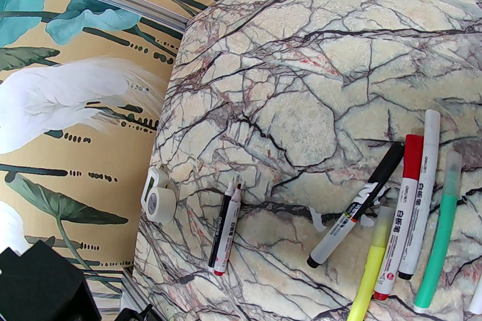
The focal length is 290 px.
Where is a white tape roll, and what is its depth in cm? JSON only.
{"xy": [162, 199], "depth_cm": 51.1}
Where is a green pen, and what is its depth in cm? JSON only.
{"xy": [453, 171], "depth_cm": 17.6}
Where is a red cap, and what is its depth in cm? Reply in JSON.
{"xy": [413, 142], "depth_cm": 20.3}
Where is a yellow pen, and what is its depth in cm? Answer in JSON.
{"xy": [383, 225], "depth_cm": 21.7}
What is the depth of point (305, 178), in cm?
30.9
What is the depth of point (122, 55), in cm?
65.8
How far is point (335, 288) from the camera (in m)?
0.25
